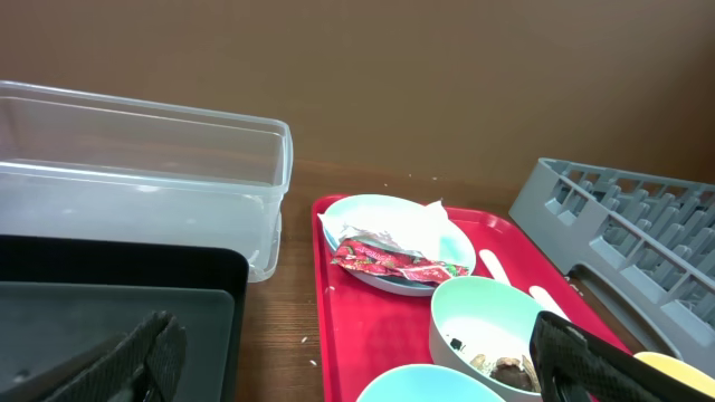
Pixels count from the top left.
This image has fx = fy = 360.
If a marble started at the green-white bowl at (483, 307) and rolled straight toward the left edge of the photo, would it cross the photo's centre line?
Yes.
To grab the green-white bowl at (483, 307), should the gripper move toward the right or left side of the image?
Right.
